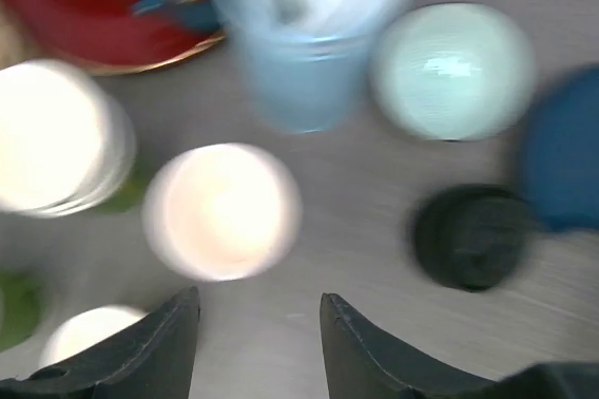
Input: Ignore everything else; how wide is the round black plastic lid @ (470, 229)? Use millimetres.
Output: 82 millimetres
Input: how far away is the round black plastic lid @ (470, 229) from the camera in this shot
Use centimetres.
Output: 30.6 centimetres
